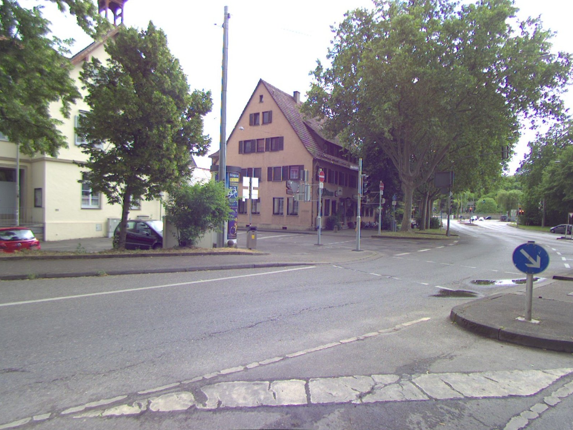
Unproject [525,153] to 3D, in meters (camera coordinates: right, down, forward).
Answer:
(52.58, -13.06, 79.82)

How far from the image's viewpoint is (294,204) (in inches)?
1565

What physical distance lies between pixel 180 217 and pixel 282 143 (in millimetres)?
23140

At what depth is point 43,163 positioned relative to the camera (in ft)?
64.7

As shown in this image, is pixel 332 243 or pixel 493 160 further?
pixel 493 160

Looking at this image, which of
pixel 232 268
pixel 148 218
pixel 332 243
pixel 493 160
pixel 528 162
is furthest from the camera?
pixel 528 162

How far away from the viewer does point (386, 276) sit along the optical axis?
9089 millimetres

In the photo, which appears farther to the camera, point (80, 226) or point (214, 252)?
point (80, 226)

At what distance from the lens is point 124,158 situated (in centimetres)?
1016

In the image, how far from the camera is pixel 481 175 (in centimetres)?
4181

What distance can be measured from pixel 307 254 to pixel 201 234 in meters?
4.33

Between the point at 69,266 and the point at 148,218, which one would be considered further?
the point at 148,218

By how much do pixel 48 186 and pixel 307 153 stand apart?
20.5m

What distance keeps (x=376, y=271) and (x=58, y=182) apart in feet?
63.8

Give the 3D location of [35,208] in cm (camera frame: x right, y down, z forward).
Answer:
(-1504, -40, 2059)

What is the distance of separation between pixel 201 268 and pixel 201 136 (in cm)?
466

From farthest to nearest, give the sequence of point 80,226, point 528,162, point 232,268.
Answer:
point 528,162 > point 80,226 > point 232,268

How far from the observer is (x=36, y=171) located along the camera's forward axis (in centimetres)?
2046

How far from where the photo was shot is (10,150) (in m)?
20.5

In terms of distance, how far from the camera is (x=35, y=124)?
40.5 feet

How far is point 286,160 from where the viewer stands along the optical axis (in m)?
33.9

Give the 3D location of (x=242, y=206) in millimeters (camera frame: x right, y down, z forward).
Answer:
(-4567, -860, 36743)

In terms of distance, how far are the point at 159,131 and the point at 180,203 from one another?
323cm
